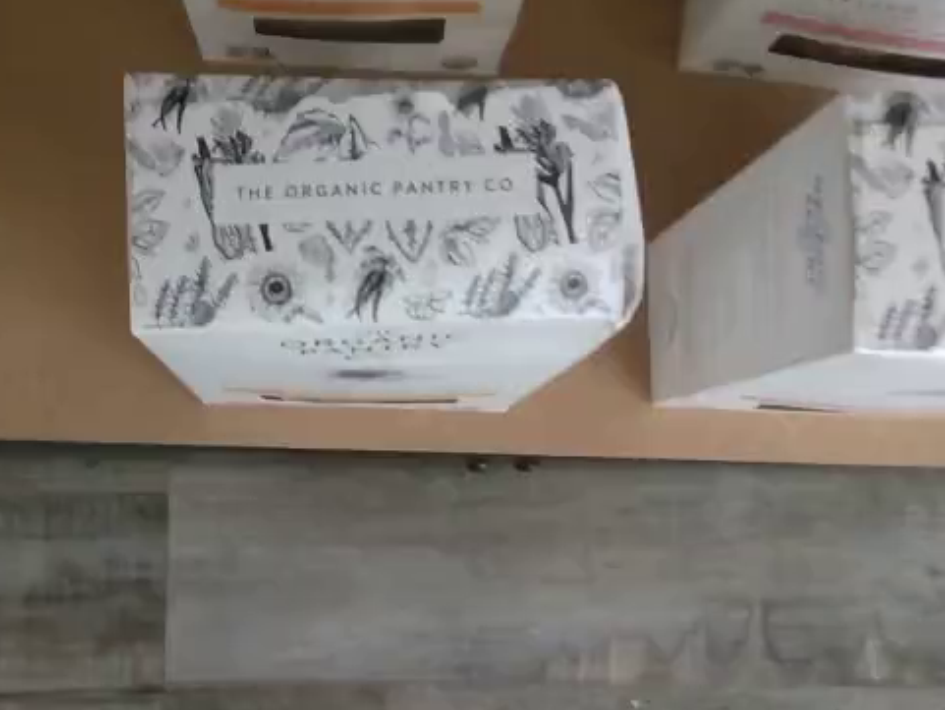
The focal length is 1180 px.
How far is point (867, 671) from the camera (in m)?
0.522
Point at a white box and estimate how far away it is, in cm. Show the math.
Pixel: (348, 242)
Opposite edges: (129, 239), (640, 248)
Size in pixels = sqrt((640 - 129)**2 + (248 - 239)**2) = 511 px
Real size ~ 12.2 cm
Distance = focal length * real size / size in pixels = 1180 * 12.2 / 511 = 28.2 cm
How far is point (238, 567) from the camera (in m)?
0.528
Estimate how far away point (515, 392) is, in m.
0.407
